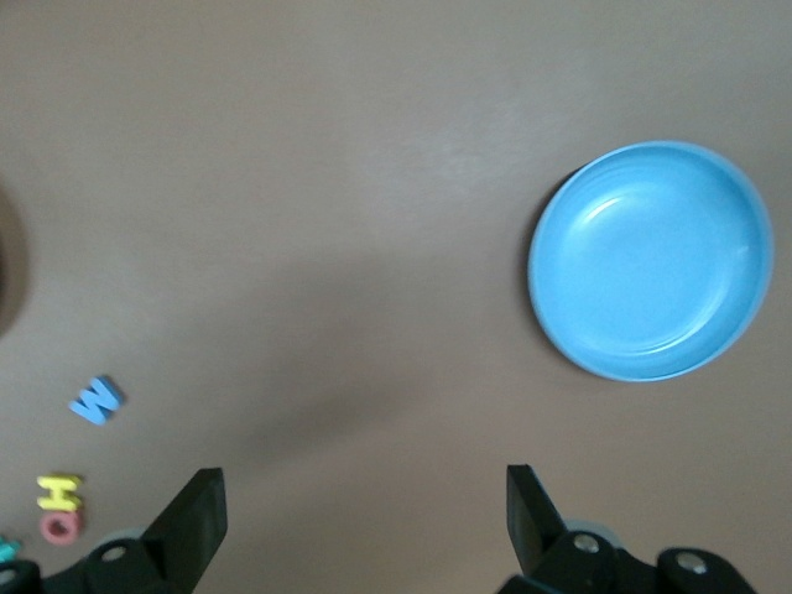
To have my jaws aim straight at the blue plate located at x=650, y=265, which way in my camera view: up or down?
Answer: up
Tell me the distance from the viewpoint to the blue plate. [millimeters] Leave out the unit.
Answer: 410
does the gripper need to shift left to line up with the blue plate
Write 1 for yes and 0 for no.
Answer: 0
